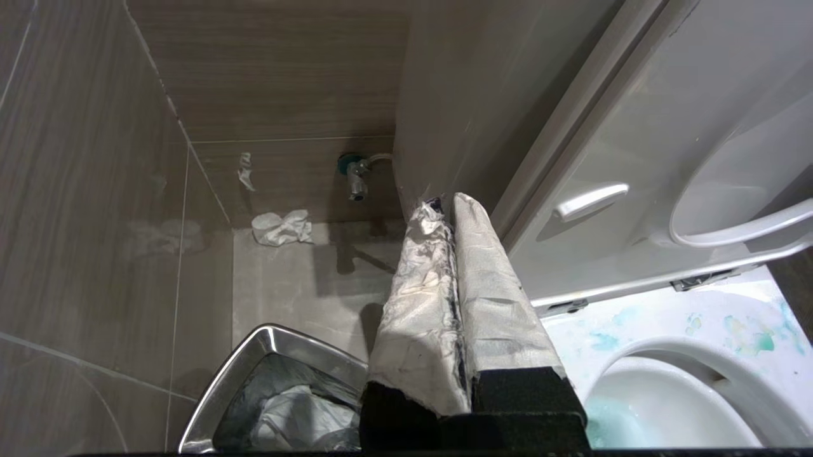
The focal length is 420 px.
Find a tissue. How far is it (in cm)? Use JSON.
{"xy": [277, 230], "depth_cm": 81.4}
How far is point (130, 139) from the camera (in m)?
0.41
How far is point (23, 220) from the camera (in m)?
0.27
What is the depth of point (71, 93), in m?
0.33
